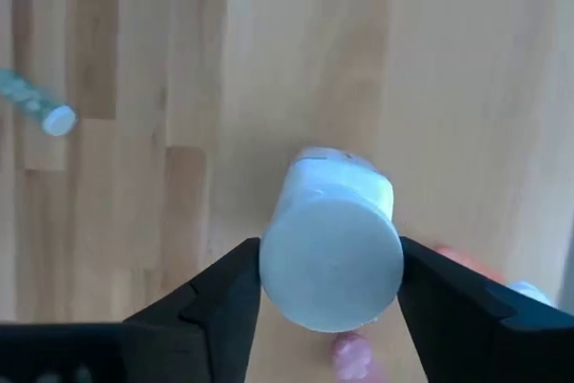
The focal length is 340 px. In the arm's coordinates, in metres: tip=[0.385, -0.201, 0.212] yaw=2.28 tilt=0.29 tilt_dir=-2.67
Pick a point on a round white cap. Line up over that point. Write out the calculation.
Round white cap: pixel (331, 254)
Spot straight below the gripper: (333, 251)
Gap right in the picture ≈ -0.004 m
Gap up in the picture ≈ 0.003 m
Picture right, in the arm's axes = (cos(yaw), sin(yaw)) = (cos(2.28), sin(2.28)) = (-0.651, 0.759)
Picture up, in the arm's axes = (-sin(yaw), cos(yaw)) = (-0.759, -0.651)
Move = gap right × picture right + gap up × picture up = -0.004 × (-0.651, 0.759) + 0.003 × (-0.759, -0.651) = (0.000, -0.005) m
Target = tip + move = (0.385, -0.201) + (0.000, -0.005) = (0.385, -0.206) m
Length of the move = √(0.000² + (-0.005)²) = 0.005 m
Lined up already (within 0.02 m)? 0.005 < 0.02, so yes
